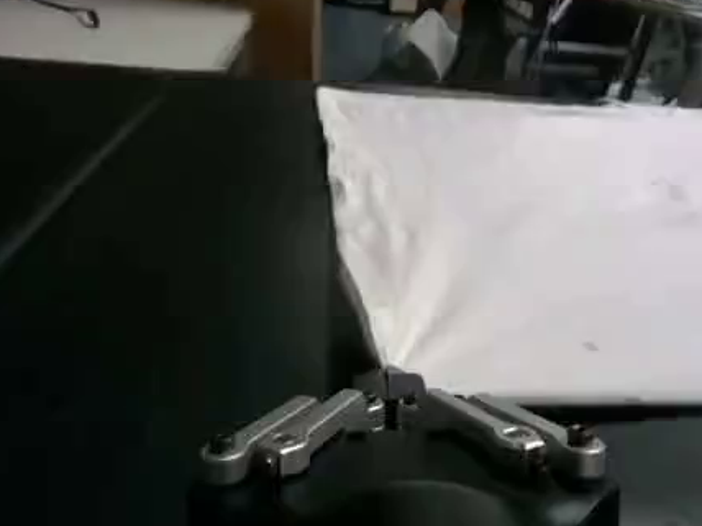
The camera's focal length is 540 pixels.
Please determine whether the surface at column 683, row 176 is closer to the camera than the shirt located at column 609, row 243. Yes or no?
No
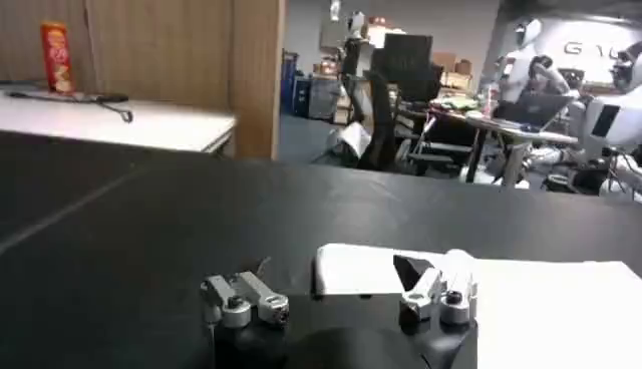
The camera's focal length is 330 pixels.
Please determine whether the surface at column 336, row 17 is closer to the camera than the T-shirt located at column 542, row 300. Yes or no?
No
